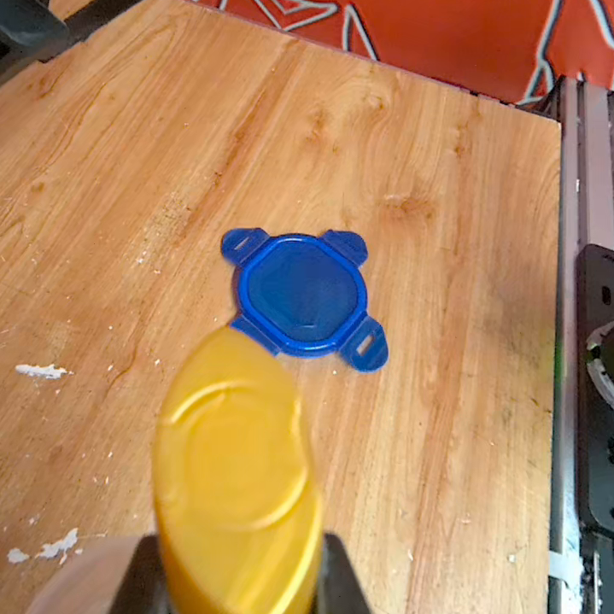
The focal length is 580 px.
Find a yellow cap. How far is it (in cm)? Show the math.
Location: (234, 479)
Opposite edges: (157, 518), (320, 496)
Span in the image = √((320 - 157)² + (518 - 496)²) = 164 px
True span ≈ 2.3 cm
Distance from the camera = focal length · true span / span in the image = 580 · 2.3 / 164 = 8.1 cm
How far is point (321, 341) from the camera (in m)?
0.356
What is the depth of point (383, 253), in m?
0.411
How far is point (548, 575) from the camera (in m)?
0.298
